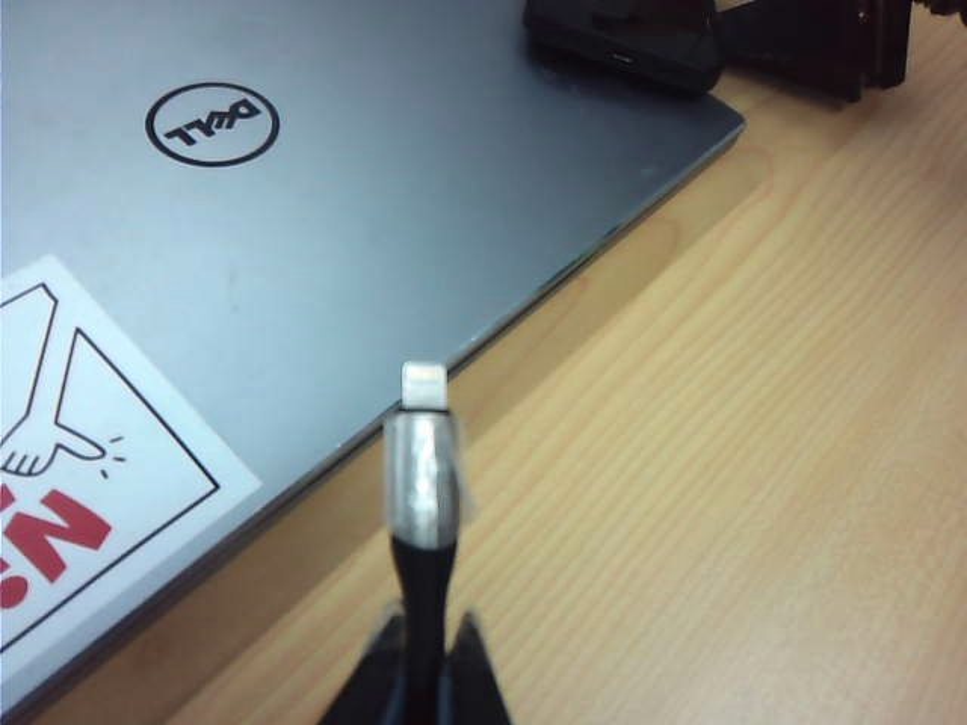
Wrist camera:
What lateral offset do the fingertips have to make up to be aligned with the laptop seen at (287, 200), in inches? That's 2.2in to the left.
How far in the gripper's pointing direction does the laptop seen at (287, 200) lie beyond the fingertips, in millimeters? The laptop seen at (287, 200): 143mm.
